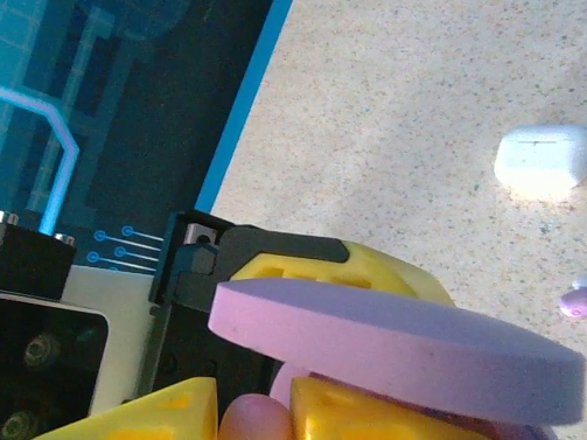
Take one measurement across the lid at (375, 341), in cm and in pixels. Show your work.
True size ≈ 5.4 cm
Edges: (212, 304), (584, 390)
Apparent size = sqrt((584 - 212)^2 + (390 - 304)^2) = 382 px
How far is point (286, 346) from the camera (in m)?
0.065
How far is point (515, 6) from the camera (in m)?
0.377
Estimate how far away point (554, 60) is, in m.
0.341
